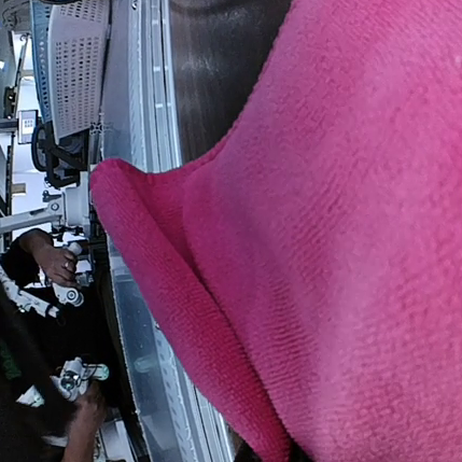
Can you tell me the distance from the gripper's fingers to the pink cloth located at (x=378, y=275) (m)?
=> 0.064
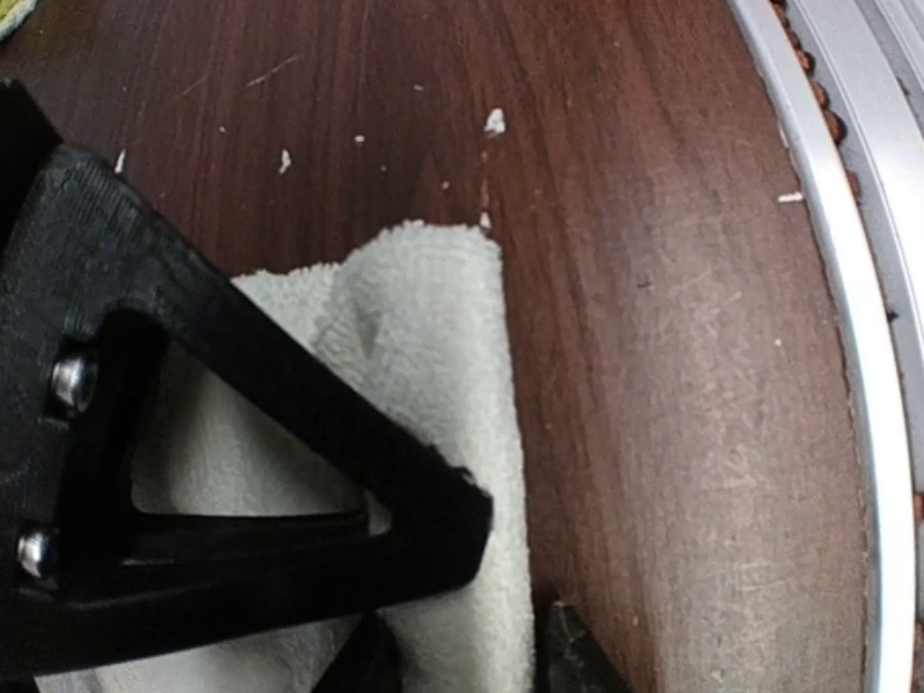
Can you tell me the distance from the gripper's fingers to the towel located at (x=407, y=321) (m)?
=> 0.058
